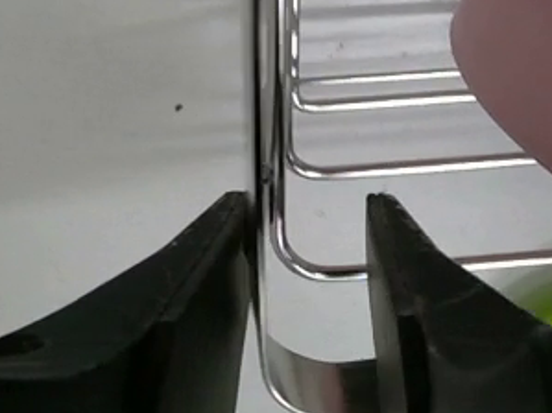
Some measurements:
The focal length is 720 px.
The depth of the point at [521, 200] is 0.271 m.
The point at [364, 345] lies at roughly 0.319 m from the camera.
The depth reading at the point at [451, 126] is 0.243 m.
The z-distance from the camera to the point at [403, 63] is 0.224 m.
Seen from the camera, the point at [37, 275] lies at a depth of 0.265 m.
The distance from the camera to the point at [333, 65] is 0.221 m.
